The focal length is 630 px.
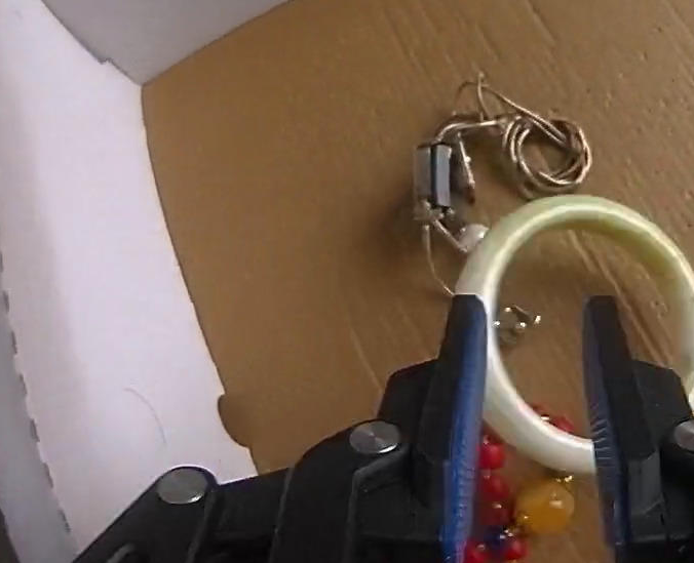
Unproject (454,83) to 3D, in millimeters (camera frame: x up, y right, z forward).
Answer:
(71, 38, 218)

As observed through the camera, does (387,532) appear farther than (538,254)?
No

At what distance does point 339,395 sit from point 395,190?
0.07m

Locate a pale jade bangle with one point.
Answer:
(637, 245)

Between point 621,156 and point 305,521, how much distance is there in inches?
6.76

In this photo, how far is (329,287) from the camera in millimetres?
215

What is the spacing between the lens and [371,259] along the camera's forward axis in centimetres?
21.3

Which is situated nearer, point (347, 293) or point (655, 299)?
point (655, 299)

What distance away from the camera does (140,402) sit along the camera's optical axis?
167 mm

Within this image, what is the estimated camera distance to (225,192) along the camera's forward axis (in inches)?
9.21

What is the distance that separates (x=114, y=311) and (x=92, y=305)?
0.01 metres

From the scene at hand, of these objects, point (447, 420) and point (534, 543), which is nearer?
point (447, 420)

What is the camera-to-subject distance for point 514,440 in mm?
157

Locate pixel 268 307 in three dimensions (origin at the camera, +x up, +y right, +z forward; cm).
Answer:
(-0.9, -2.7, 22.0)

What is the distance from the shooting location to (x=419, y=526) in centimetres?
7.7

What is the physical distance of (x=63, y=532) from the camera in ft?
0.38

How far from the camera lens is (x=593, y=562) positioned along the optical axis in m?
0.17

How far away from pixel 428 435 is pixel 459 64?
16.9 cm
